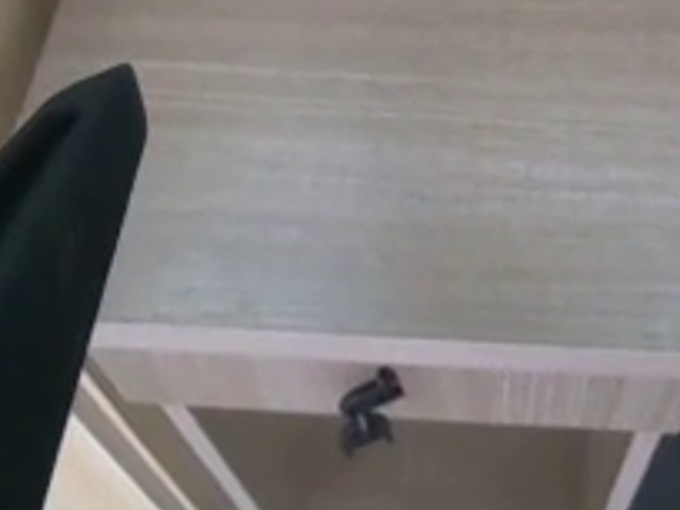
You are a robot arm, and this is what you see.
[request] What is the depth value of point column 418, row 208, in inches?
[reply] Depth: 16.9in.
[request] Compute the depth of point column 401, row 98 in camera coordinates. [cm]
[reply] 45.3cm or so.
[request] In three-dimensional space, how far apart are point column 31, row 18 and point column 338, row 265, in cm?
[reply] About 19.8cm.
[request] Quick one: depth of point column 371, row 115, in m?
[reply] 0.450m from the camera.
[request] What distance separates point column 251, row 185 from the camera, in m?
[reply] 0.441m from the camera.
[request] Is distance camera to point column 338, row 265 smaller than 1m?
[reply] Yes
